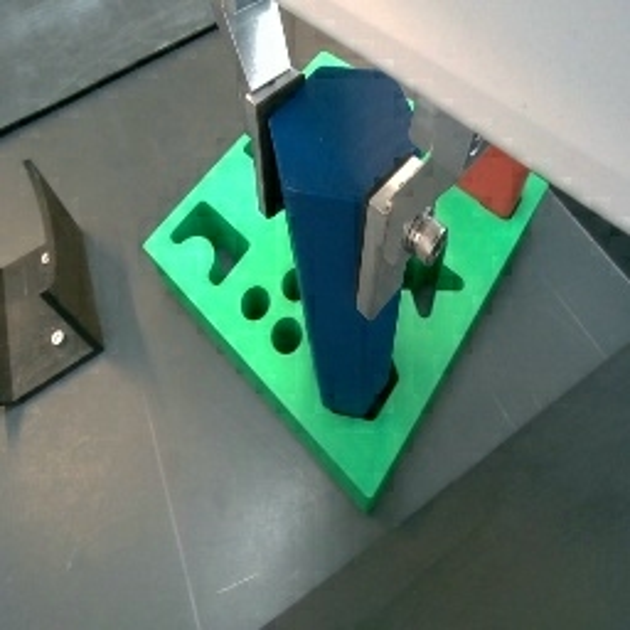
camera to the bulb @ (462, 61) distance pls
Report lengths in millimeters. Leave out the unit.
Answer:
No bulb in this image
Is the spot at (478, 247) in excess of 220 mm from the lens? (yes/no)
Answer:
Yes
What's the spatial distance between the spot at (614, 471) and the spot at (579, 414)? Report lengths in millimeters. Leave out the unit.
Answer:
49
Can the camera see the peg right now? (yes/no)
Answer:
Yes
